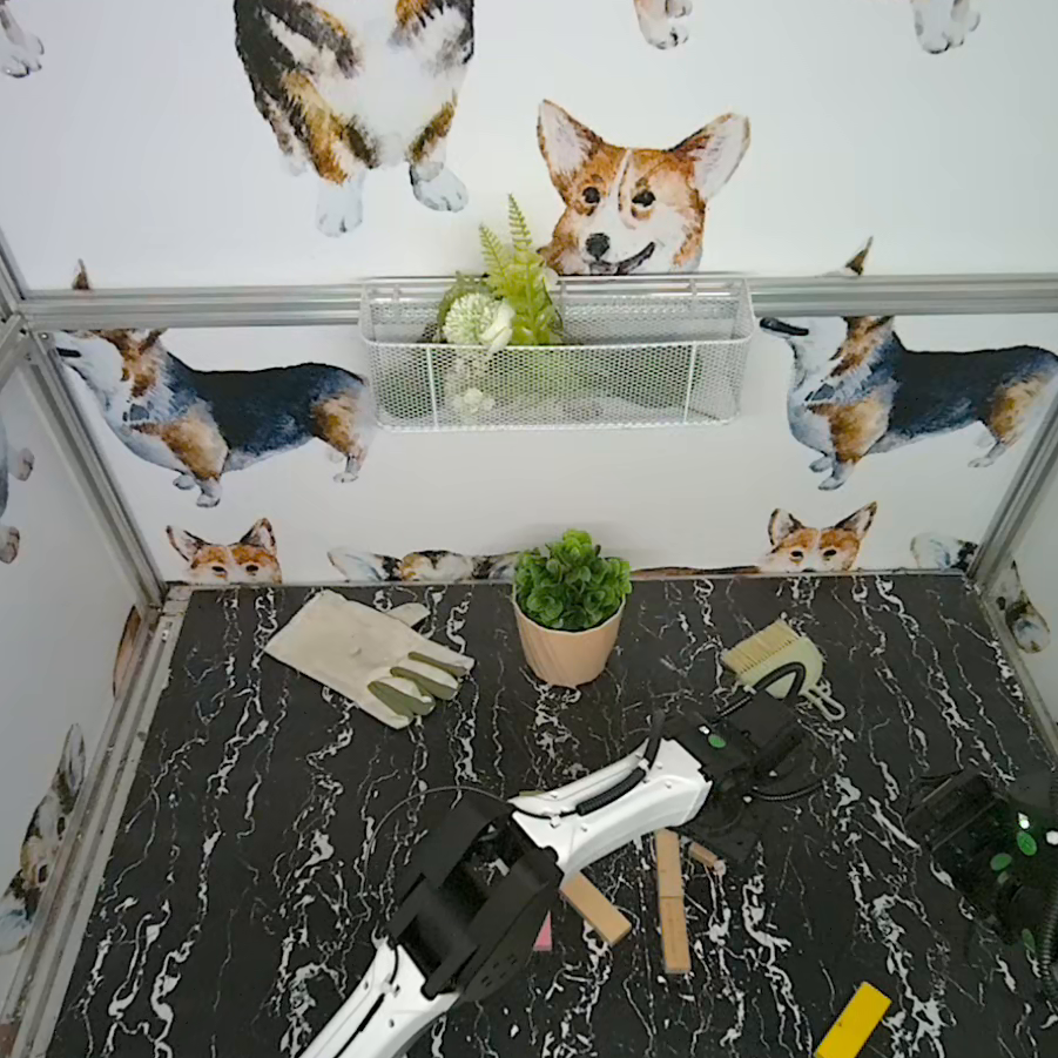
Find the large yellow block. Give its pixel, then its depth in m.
(869, 1004), 0.860 m
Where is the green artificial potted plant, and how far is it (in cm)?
(572, 583), 102.8 cm
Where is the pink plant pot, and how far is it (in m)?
(572, 660), 1.063 m
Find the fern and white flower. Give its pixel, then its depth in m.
(507, 301), 0.834 m
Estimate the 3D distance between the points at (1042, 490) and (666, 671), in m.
0.534
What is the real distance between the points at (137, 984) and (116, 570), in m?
0.575
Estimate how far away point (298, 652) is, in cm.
116.9
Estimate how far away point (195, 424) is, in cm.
106.8
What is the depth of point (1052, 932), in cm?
51.1
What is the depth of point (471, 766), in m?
1.043
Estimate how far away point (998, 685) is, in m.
1.126
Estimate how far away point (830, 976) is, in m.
0.886
